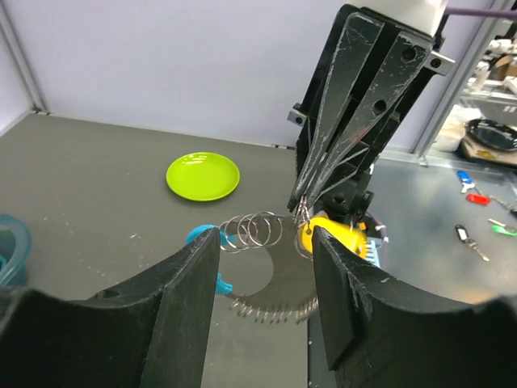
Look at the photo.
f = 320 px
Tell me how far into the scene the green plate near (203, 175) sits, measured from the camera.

0.677 m.

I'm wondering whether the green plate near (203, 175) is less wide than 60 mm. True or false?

False.

